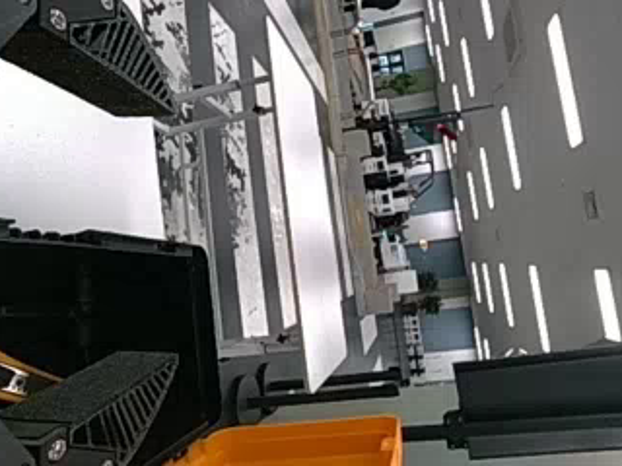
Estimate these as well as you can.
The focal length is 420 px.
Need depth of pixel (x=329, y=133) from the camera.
646.4 cm

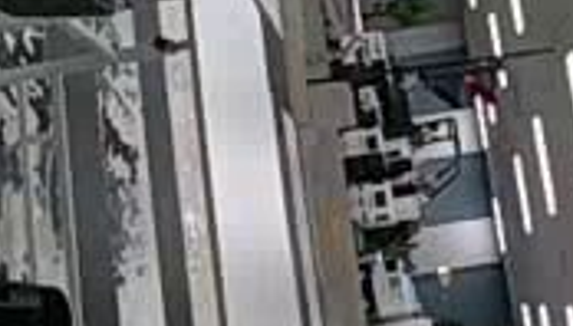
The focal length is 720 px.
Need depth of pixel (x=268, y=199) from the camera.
166.7 cm

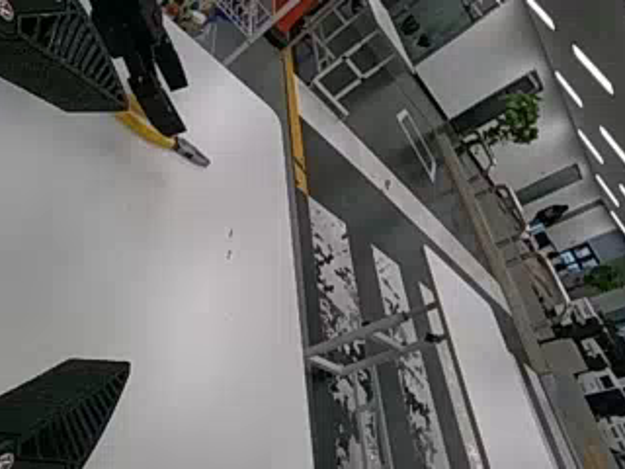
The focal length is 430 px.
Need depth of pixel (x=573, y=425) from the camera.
557.9 cm

